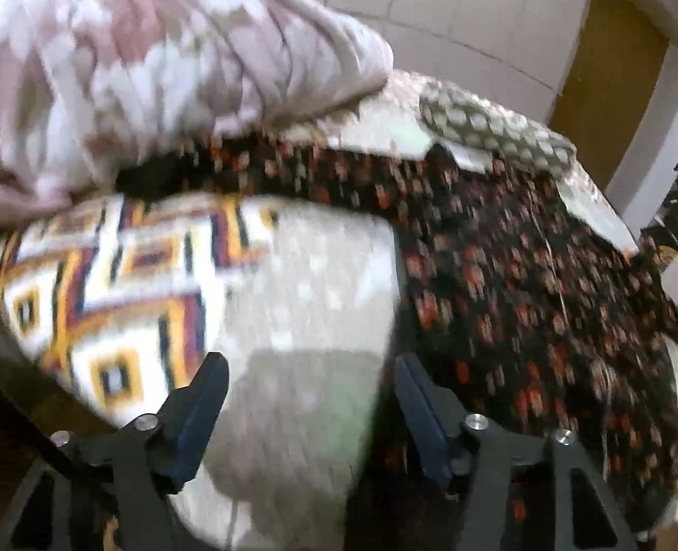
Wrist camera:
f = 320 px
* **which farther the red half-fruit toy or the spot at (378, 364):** No red half-fruit toy visible
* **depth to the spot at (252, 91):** 39.0 centimeters
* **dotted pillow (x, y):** (487, 130)
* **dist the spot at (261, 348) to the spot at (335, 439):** 8.3 centimeters
